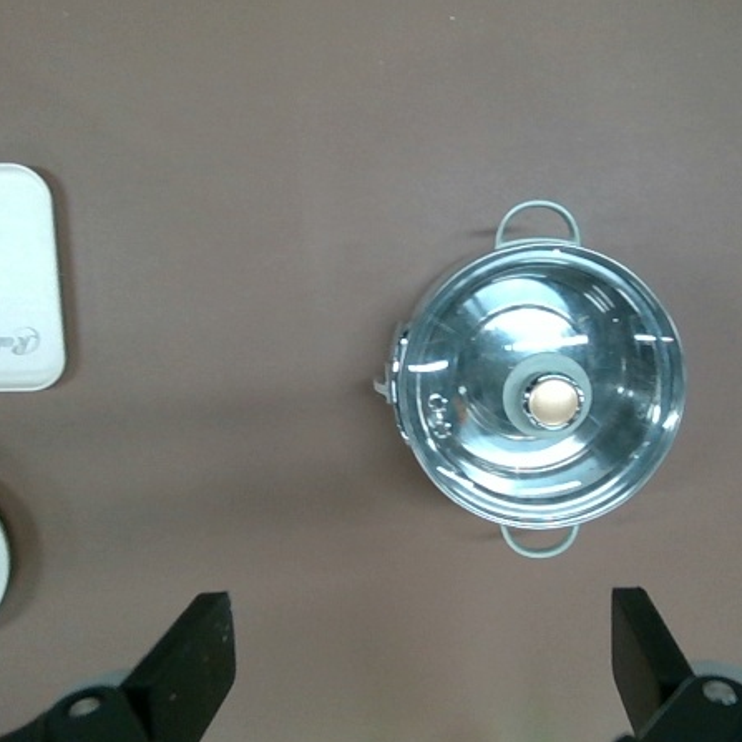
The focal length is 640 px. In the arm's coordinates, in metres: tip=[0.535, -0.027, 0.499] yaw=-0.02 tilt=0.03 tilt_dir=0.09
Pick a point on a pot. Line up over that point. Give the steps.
Pot: pixel (533, 385)
Spot straight below the gripper: (435, 384)
Offset right in the picture ≈ 0.074 m
Offset up in the picture ≈ 0.008 m
Picture right, in the arm's axes = (cos(yaw), sin(yaw)) = (cos(-0.02), sin(-0.02)) = (1.000, -0.020)
Picture up, in the arm's axes = (-sin(yaw), cos(yaw)) = (0.020, 1.000)
Move = offset right · picture right + offset up · picture up = 0.074 · (1.000, -0.020) + 0.008 · (0.020, 1.000) = (0.074, 0.007) m
Goal = tip + move = (0.535, -0.027) + (0.074, 0.007) = (0.609, -0.020) m
Distance to move = √(0.074² + 0.007²) = 0.074 m
Lined up before moving (within 0.02 m)? 0.074 ≥ 0.02, so no
